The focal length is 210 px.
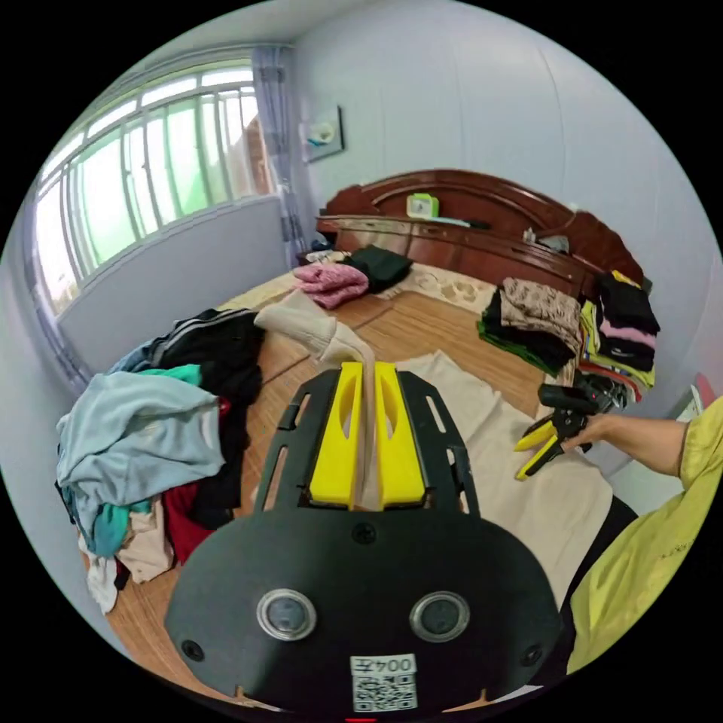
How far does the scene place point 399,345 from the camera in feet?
3.003

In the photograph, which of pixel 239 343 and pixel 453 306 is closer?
pixel 239 343

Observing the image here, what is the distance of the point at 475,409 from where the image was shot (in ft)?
2.021

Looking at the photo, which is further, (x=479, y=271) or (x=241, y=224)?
(x=241, y=224)

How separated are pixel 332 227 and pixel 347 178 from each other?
0.597 meters

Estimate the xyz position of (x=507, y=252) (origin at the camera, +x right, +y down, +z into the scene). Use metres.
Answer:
(0.853, -0.683, 0.982)

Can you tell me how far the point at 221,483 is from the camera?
47.9 centimetres

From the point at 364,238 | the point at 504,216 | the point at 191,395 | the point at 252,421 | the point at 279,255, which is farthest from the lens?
the point at 279,255

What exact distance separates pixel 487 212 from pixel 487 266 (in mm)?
401

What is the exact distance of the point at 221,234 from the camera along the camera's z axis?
1.754 metres

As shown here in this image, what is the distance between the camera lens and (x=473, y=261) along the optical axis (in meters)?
1.138

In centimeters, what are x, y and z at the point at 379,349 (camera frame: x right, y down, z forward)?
(6.9, -7.6, 89.4)

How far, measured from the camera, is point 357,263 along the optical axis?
125.2cm

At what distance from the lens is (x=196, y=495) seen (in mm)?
412

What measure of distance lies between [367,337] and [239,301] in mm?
1125

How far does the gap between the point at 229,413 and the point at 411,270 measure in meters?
1.359

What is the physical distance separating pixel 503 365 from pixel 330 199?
2.352 meters

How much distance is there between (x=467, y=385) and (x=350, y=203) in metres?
2.080

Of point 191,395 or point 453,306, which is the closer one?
point 191,395

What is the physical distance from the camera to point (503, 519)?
1.242 feet

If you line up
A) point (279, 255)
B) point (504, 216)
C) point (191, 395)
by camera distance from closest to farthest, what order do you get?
point (191, 395)
point (504, 216)
point (279, 255)

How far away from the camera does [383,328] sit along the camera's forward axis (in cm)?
101.0

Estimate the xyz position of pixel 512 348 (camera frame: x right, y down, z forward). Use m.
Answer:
(0.662, -0.087, 0.809)
